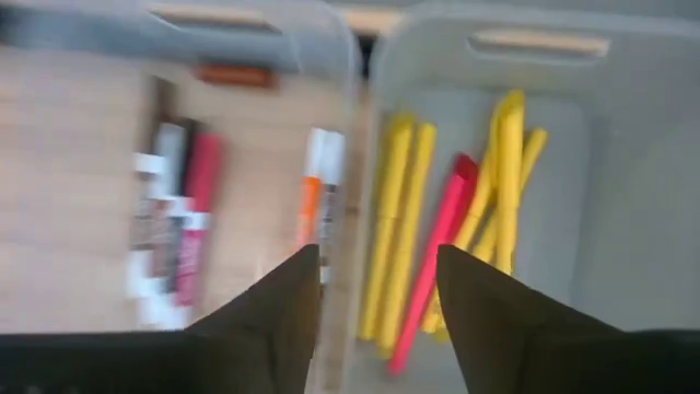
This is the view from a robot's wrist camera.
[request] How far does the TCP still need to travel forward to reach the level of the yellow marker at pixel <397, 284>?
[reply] around 7.6 cm
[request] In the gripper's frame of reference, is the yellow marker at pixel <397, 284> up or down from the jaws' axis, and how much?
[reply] 6.1 cm down
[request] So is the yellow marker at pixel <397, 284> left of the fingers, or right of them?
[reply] right
